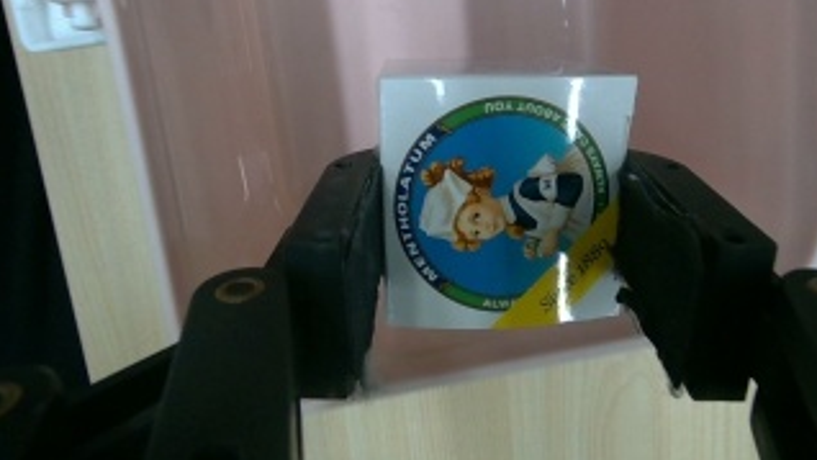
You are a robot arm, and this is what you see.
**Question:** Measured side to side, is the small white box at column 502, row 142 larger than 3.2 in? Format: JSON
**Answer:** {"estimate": false}

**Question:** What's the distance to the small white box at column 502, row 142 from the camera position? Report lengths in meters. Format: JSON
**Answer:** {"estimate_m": 0.092}

